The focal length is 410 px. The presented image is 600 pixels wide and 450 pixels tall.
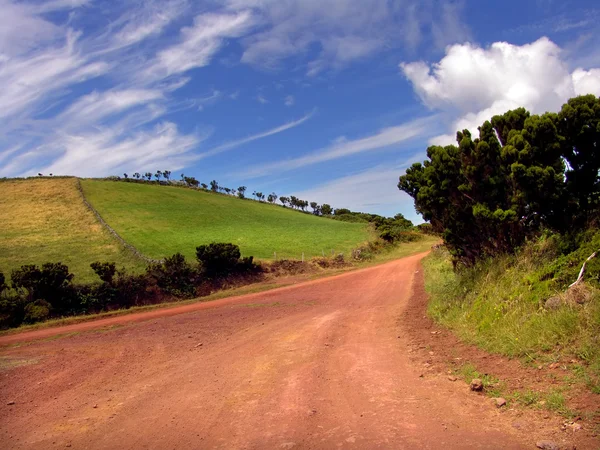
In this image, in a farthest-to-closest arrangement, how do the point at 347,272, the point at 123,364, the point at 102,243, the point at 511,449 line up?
the point at 102,243, the point at 347,272, the point at 123,364, the point at 511,449

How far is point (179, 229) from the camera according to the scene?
46.8m

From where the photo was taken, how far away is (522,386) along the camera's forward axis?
197 inches

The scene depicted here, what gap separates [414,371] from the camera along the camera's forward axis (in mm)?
6227

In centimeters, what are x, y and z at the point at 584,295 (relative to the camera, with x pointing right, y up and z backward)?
(422, -105, -608)

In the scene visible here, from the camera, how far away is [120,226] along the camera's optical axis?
44.2 m

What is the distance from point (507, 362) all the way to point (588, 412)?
70.8 inches

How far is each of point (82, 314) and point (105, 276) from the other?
97.0 inches

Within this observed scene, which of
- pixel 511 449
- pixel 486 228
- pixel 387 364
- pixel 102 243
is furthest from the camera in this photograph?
pixel 102 243

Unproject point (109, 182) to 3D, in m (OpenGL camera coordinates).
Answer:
(-34.11, 7.61, -73.44)

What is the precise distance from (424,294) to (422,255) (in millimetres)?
23773

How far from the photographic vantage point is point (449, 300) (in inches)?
414

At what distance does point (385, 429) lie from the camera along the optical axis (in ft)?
14.0

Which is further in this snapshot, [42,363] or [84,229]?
[84,229]

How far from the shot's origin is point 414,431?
13.7 feet

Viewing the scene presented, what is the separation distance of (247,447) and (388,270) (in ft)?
78.5

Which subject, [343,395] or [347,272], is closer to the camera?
[343,395]

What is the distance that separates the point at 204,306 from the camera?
18.5 m

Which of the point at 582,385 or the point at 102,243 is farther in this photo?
the point at 102,243

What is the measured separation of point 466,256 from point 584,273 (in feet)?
21.4

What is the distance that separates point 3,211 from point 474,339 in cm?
5696

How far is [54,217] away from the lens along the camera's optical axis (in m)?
47.3

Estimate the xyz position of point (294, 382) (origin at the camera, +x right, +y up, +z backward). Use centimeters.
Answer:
(-8, -235, -611)
